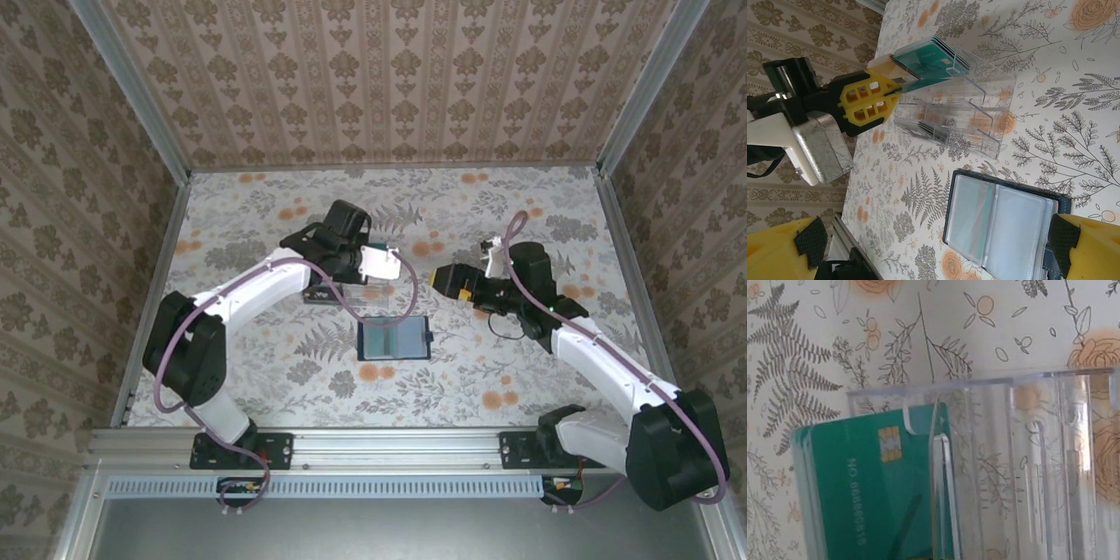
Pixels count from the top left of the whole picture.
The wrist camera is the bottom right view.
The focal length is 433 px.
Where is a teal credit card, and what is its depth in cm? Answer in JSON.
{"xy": [868, 497], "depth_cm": 13.2}
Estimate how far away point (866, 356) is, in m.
0.27
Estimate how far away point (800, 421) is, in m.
0.31
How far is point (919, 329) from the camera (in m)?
0.24
